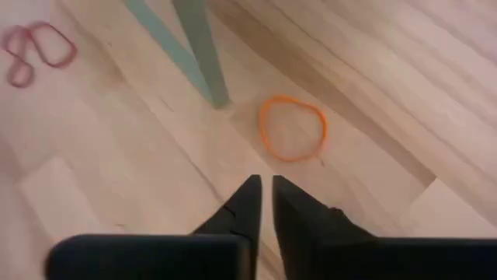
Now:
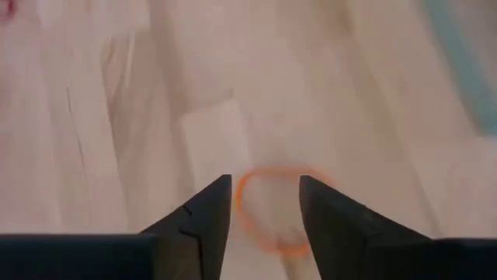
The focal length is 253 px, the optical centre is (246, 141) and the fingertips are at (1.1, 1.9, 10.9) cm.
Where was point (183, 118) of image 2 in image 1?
[22, 182]
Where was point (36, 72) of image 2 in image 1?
out of view
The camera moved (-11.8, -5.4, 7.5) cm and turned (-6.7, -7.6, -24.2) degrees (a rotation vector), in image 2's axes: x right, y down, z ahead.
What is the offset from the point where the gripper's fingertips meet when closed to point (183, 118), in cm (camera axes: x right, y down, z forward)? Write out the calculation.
Match in image 1: (22, 182)
Lens distortion: small
Corrected for the turn = (22, 182) rotated by (6.7, 7.6, 24.2) degrees = (82, 70)
Parallax in x = 82 − 183 = -101 px
Pixels from centre = 82 − 246 = -164 px
Depth = (focal length × move right − pixels from centre × move ahead) / parallax = (253 × (-11.8) − (-164) × 7.5) / (-101) = (-2985.4 − (-1230)) / (-101) = -1755.4 / (-101) = 17.4 cm
Right of the camera = (x − centre x) × depth / focal length = (183 − 246) × 17.4 / 253 = -4.3 cm
Down from the camera = (y − centre y) × depth / focal length = (118 − 141) × 17.4 / 253 = -1.6 cm
Offset = (right, down, depth) − fingertips = (-4.3, -1.6, 17.4) − (1.1, 1.9, 10.9) = (-5.4, -3.5, 6.5) cm
Between the fingers? no
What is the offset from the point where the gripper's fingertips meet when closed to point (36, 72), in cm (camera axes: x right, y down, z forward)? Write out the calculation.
Match in image 1: out of view, so can't triangulate
Estimated depth ≈ 19.7 cm
Right of the camera ≈ -16.6 cm
Down from the camera ≈ -5.4 cm
Offset = (right, down, depth) − fingertips = (-16.6, -5.4, 19.7) − (1.1, 1.9, 10.9) = (-17.7, -7.3, 8.8) cm
Between the fingers? no
